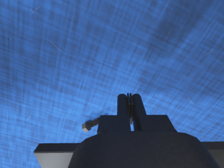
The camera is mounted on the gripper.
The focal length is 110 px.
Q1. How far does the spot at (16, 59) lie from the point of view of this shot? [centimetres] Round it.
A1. 14 cm

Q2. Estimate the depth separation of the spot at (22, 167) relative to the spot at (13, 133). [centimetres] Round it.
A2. 4 cm

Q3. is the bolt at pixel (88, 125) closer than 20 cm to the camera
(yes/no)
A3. yes

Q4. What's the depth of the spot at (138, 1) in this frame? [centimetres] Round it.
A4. 10 cm

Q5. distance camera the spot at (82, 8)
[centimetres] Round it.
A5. 11 cm

